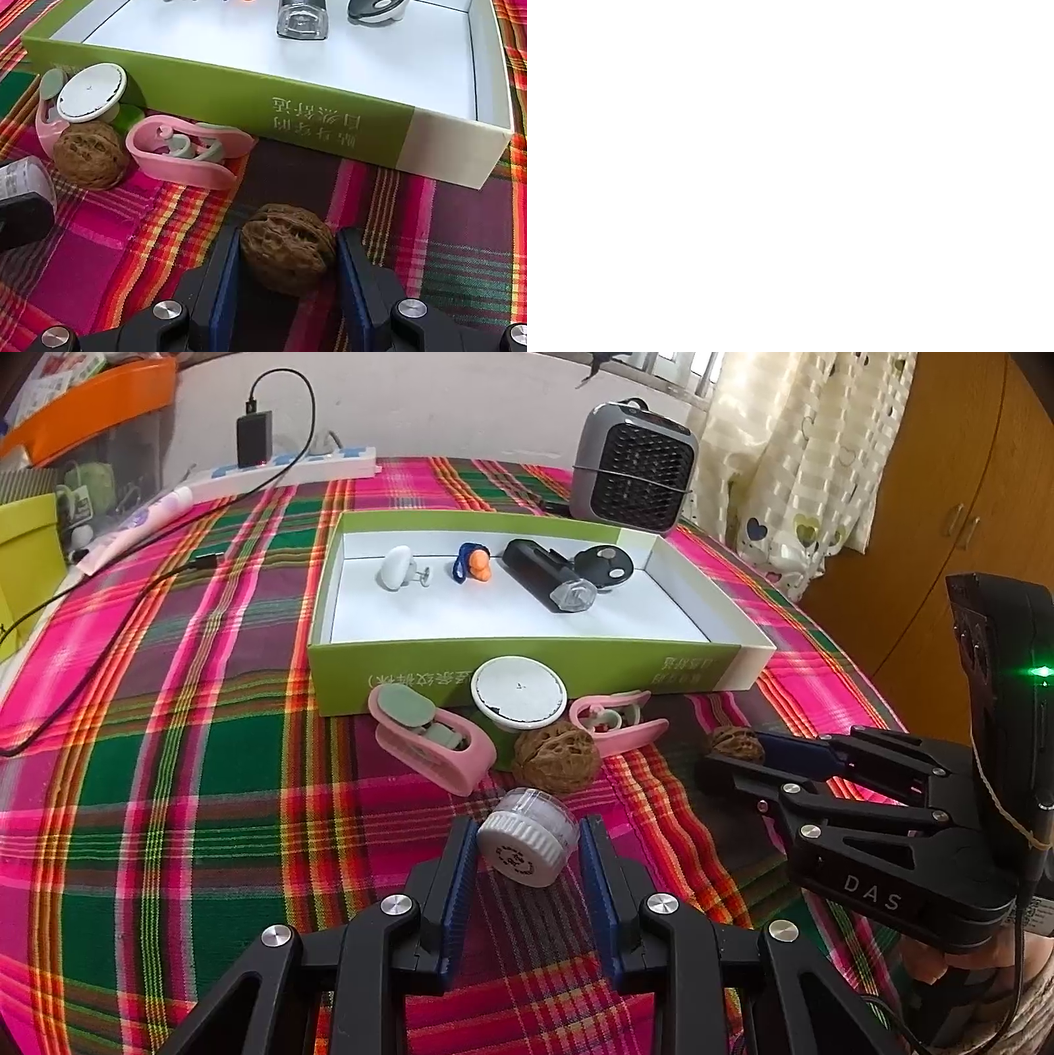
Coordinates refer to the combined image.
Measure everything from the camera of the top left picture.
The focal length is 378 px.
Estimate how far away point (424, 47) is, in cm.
19.8
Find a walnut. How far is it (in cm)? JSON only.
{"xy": [287, 257], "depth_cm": 10.4}
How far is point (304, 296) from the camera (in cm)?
11.9
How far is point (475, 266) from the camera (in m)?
0.121
